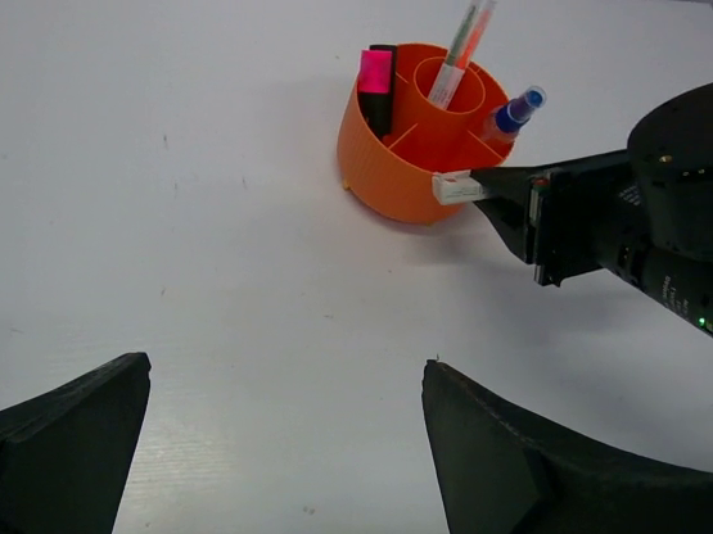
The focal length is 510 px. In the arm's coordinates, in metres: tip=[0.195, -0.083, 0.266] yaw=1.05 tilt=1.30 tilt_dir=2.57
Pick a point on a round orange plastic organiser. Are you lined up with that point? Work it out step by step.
Round orange plastic organiser: at (387, 172)
Spot straight below the gripper: (229, 467)
Gap right in the picture ≈ 0.109 m
Gap up in the picture ≈ 0.228 m
Picture right, in the arm's axes = (cos(yaw), sin(yaw)) = (cos(1.05), sin(1.05)) = (0.498, 0.867)
Picture up, in the arm's axes = (-sin(yaw), cos(yaw)) = (-0.867, 0.498)
Move = gap right × picture right + gap up × picture up = 0.109 × (0.498, 0.867) + 0.228 × (-0.867, 0.498) = (-0.143, 0.208) m
Target = tip + move = (0.195, -0.083) + (-0.143, 0.208) = (0.052, 0.125) m
Distance to move = √((-0.143)² + 0.208²) = 0.252 m
Lined up (within 0.02 m)? 0.252 ≥ 0.02, so no
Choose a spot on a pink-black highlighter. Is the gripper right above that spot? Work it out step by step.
Pink-black highlighter: at (375, 80)
Spot straight below the gripper: (229, 467)
Gap right in the picture ≈ 0.092 m
Gap up in the picture ≈ 0.297 m
Picture right, in the arm's axes = (cos(yaw), sin(yaw)) = (cos(1.05), sin(1.05)) = (0.498, 0.867)
Picture up, in the arm's axes = (-sin(yaw), cos(yaw)) = (-0.867, 0.498)
Move = gap right × picture right + gap up × picture up = 0.092 × (0.498, 0.867) + 0.297 × (-0.867, 0.498) = (-0.212, 0.228) m
Target = tip + move = (0.195, -0.083) + (-0.212, 0.228) = (-0.017, 0.145) m
Distance to move = √((-0.212)² + 0.228²) = 0.311 m
Lined up (within 0.02 m)? 0.311 ≥ 0.02, so no
